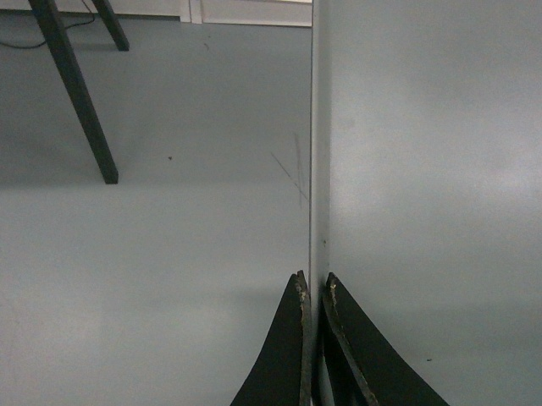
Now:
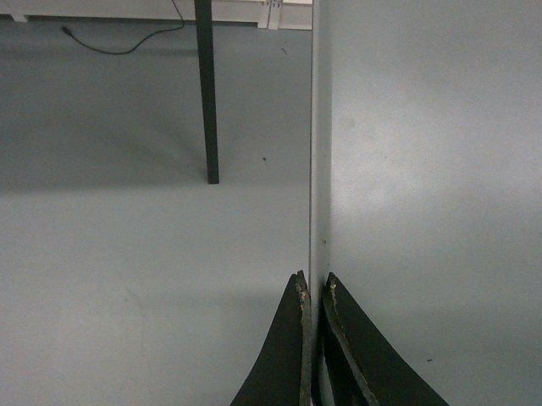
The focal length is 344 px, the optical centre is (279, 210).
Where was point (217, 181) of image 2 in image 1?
[115, 181]
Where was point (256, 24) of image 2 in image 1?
[178, 17]
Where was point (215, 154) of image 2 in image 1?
[105, 153]
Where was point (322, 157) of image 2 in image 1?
moved
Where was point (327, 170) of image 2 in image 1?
moved
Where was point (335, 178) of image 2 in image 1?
moved
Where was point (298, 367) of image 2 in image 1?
on the gripper
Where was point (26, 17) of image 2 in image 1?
out of view
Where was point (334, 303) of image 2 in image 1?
on the gripper
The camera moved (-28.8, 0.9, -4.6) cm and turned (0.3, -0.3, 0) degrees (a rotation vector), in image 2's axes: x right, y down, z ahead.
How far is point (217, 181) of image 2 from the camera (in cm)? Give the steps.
Match in image 1: (115, 181)
Lens distortion: small
Corrected for the turn = (115, 181) rotated by (-0.3, 0.3, 0) degrees = (117, 183)
Parallax in x = 117 - 217 = -100 px
Pixels from centre = 117 - 279 = -162 px
Depth = (focal length * move right - pixels from centre * move ahead) / parallax = (344 * (-28.8) - (-162) * (-4.6)) / (-100) = (-9907.2 - 745.2) / (-100) = -10652.4 / (-100) = 106.5 cm
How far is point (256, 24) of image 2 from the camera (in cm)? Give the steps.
Match in image 1: (178, 17)
Lens distortion: small
Corrected for the turn = (178, 17) rotated by (-0.3, 0.3, 0) degrees = (180, 20)
Parallax in x = 180 - 256 = -76 px
Pixels from centre = 180 - 279 = -99 px
Depth = (focal length * move right - pixels from centre * move ahead) / parallax = (344 * (-28.8) - (-99) * (-4.6)) / (-76) = (-9907.2 - 455.4) / (-76) = -10362.6 / (-76) = 136.3 cm
